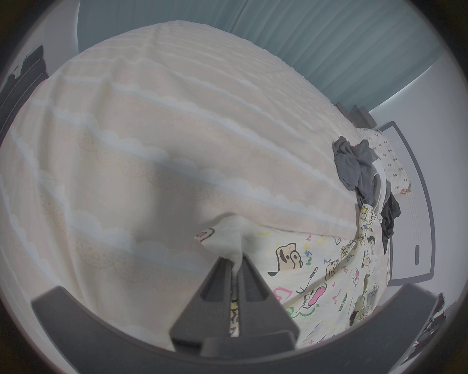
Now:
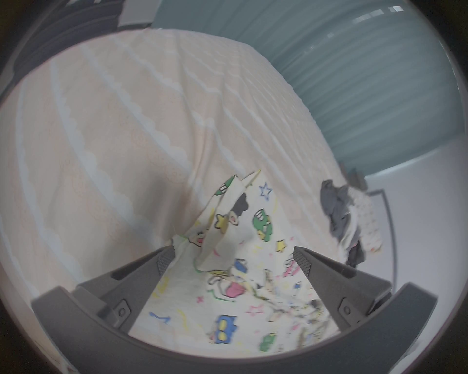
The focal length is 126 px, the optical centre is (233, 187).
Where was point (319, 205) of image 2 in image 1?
[340, 184]
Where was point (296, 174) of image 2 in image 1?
[293, 164]
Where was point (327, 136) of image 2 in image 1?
[313, 81]
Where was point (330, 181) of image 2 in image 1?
[343, 140]
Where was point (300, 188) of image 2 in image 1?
[307, 184]
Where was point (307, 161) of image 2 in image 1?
[304, 126]
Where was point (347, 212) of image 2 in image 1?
[375, 174]
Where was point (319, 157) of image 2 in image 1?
[316, 110]
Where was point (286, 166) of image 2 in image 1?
[270, 163]
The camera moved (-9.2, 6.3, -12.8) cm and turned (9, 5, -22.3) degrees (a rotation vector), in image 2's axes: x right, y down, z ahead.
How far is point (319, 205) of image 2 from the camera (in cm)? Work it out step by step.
Same point in image 1: (340, 184)
Lens distortion: too large to triangulate
Depth ≈ 38.7 cm
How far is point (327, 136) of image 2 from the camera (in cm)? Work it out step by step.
Same point in image 1: (313, 81)
Lens distortion: too large to triangulate
Depth ≈ 117.1 cm
